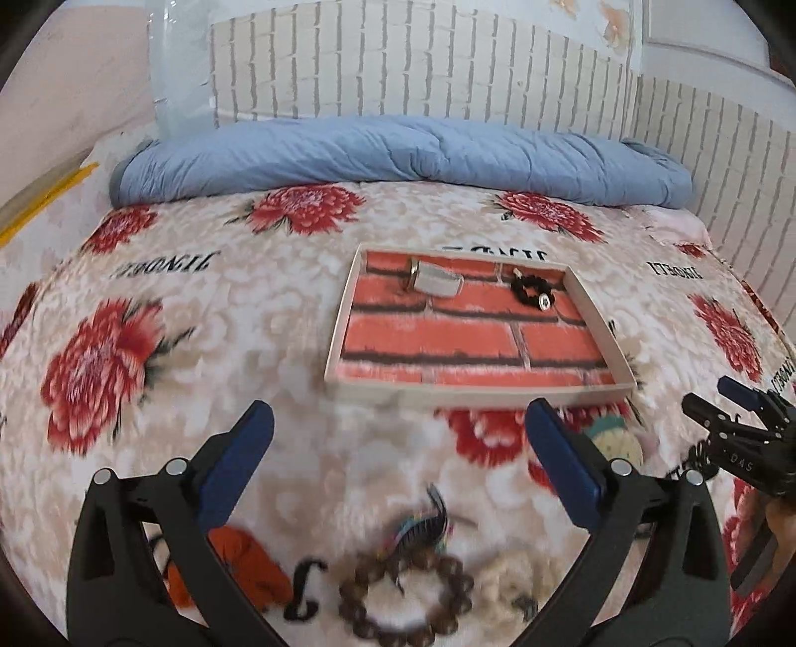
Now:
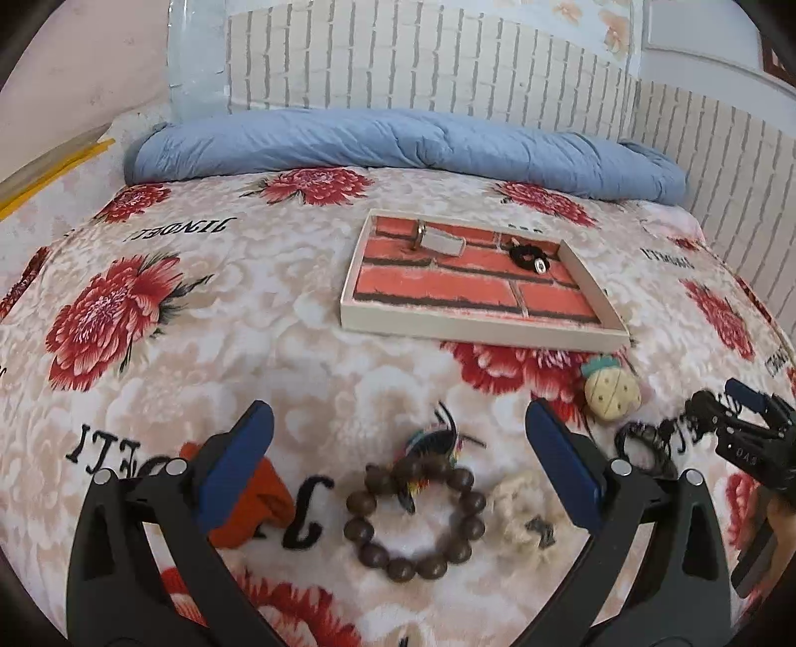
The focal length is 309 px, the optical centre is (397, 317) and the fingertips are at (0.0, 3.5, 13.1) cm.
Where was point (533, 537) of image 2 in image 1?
[516, 615]
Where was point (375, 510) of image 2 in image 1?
[366, 594]
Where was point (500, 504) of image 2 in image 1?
[486, 590]
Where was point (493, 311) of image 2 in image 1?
[493, 366]
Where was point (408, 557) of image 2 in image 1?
[399, 629]
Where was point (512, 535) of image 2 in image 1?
[496, 614]
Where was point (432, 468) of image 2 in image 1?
[419, 561]
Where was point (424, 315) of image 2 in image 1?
[416, 384]
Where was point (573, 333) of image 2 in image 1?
[577, 392]
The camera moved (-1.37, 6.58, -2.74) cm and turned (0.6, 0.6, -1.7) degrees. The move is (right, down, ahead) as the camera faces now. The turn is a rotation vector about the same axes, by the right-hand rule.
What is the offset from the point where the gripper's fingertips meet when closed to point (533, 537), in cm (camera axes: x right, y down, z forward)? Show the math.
Match in image 1: (516, 615)
Lens distortion: too large to triangulate
Depth ~ 14.9 cm
Right of the camera ~ 8.9 cm
Down from the camera ~ 14.4 cm
From the fingertips = (right, down, depth) - fingertips = (8.9, 14.4, 14.9) - (0.0, 3.5, 13.1) = (8.9, 10.9, 1.8) cm
Between the fingers? no
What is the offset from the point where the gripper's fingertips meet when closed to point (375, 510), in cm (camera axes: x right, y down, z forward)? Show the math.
Match in image 1: (366, 594)
Lens distortion: too large to triangulate
Depth ~ 16.8 cm
Right of the camera ~ -1.4 cm
Down from the camera ~ 12.3 cm
From the fingertips = (right, down, depth) - fingertips = (-1.4, 12.3, 16.8) - (0.0, 3.5, 13.1) = (-1.4, 8.8, 3.7) cm
Between the fingers? no
